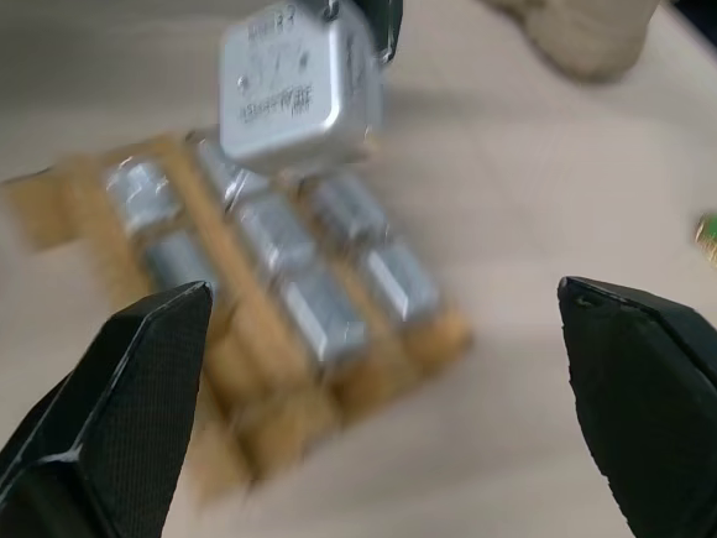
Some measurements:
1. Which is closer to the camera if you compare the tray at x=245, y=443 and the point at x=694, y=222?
the tray at x=245, y=443
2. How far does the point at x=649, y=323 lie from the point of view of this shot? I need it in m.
Depth: 0.074 metres.
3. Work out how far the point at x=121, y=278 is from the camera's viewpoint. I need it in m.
I'd say 0.208 metres.
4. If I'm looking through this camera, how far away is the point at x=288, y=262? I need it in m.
0.223 metres, roughly.
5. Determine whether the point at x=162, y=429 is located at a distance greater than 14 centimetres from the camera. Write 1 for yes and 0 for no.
0
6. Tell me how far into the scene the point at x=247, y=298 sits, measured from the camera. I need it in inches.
About 8.6 inches.
